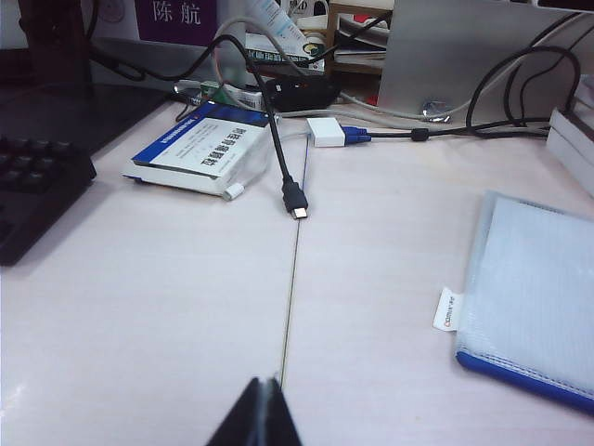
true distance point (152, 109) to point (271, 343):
424 mm
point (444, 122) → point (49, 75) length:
547 mm
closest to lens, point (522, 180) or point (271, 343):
point (271, 343)
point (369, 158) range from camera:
511 mm
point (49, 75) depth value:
558 mm
